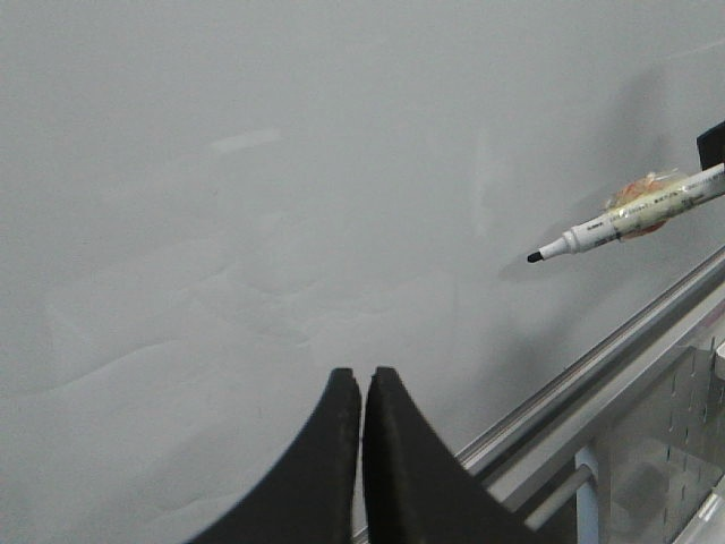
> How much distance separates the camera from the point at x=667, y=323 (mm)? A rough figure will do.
The camera is 480 millimetres from the point at x=667, y=323.
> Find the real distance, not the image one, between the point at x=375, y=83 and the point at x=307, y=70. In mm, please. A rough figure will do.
Looks like 33 millimetres.
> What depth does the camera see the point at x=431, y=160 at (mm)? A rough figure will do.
About 260 millimetres from the camera.
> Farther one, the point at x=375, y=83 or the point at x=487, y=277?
The point at x=487, y=277.
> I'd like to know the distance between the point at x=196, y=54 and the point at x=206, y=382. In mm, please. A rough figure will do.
Straight line: 121 millimetres.
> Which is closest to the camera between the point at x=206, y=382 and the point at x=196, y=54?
Pretty sure it's the point at x=196, y=54.
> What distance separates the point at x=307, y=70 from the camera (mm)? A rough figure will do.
Roughly 214 millimetres from the viewpoint.
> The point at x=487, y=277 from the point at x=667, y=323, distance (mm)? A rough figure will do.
About 265 millimetres, straight-line.
